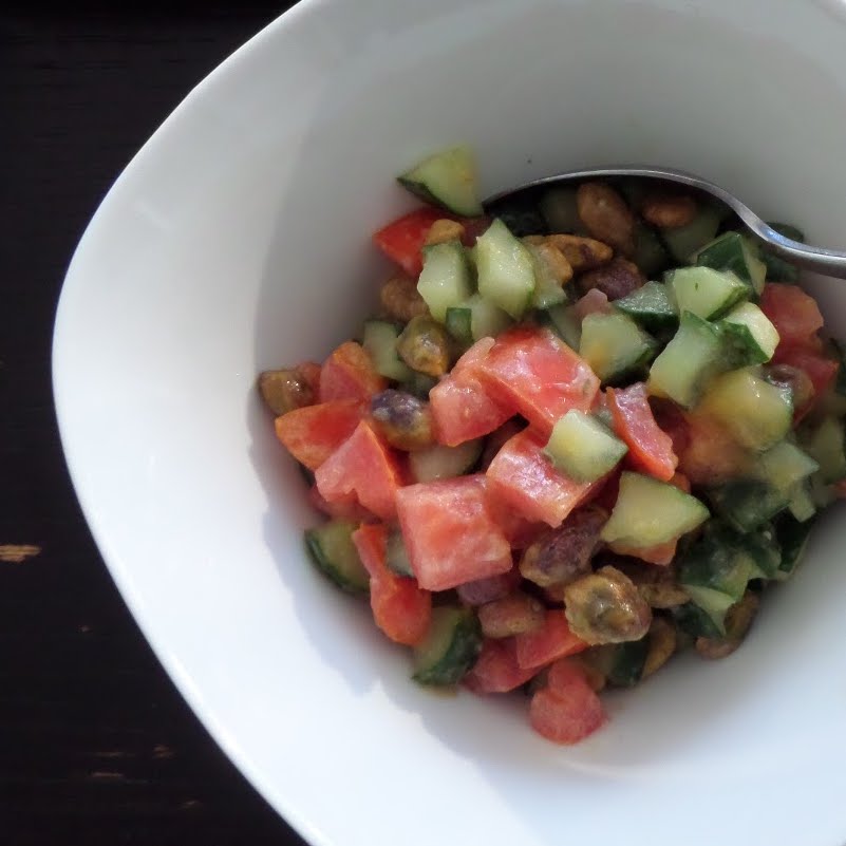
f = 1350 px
(1) Compute the depth of the diced tomato near column 392, row 590 in camera coordinates.
A. 4.3 in B. 8.9 in
Solution: B. 8.9 in
(2) Checking: how far is the diced cucumber near column 651, row 512 from my camera right now?
A. 25.3 in B. 8.4 in C. 4.8 in D. 14.6 in
Solution: B. 8.4 in
(3) From where the camera is, is the spot at pixel column 134, row 2 the more distant one compared to the spot at pixel column 437, row 112?
A. Yes B. No
Solution: A. Yes
(4) how far away is the spot at pixel column 633, row 33 from the camera in this shot
A. 8.6 in B. 1.1 in C. 2.2 in D. 4.3 in
Solution: A. 8.6 in
(5) how far is it the diced cucumber near column 651, row 512 to the spot at pixel column 437, row 112
A. 3.0 in B. 1.7 in C. 9.3 in D. 5.3 in
Solution: A. 3.0 in
(6) I want to know how far the spot at pixel column 134, row 2 is from the diced tomato near column 392, row 590.
A. 5.3 in B. 3.4 in C. 13.1 in D. 8.3 in
Solution: A. 5.3 in
